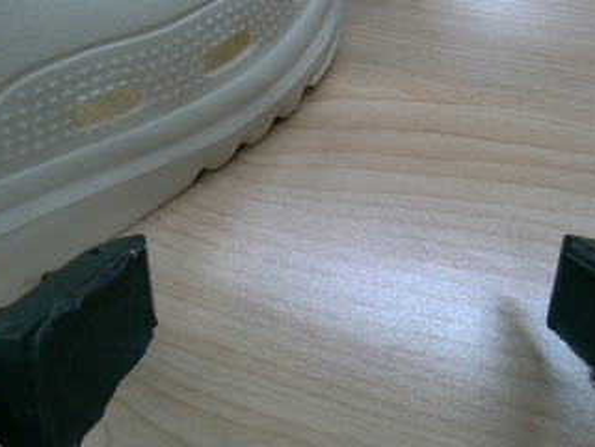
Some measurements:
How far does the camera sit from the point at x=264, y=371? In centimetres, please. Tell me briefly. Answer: It's roughly 10.9 cm from the lens.
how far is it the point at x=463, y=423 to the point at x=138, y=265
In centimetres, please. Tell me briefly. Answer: Straight line: 8.4 cm.
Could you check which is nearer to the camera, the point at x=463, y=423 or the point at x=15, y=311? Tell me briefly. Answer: The point at x=15, y=311 sits closer.
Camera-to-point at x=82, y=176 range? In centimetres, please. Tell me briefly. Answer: Estimated at 11.0 cm.
